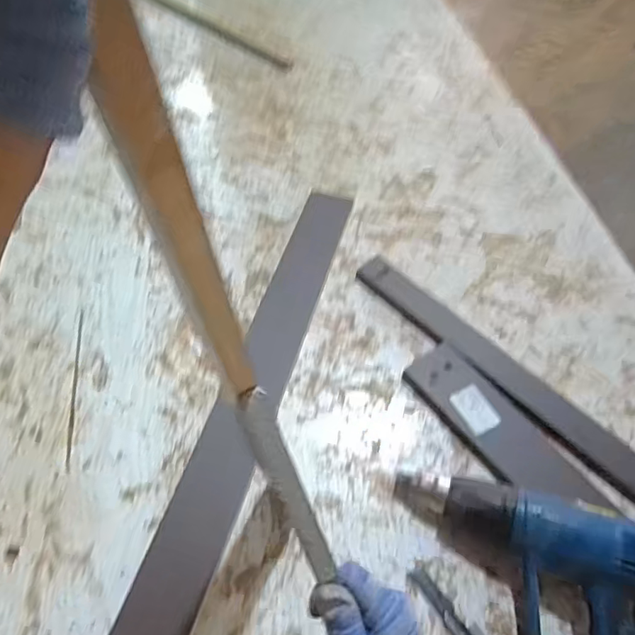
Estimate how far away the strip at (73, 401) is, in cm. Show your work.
Opposite edges: (81, 310), (66, 472)
True span ≈ 22.3 cm
Apparent span = √((81 - 66)² + (472 - 310)²) = 163 px
Focal length ≈ 530 px
Distance = focal length × true span / apparent span = 530 × 22.3 / 163 = 72.5 cm
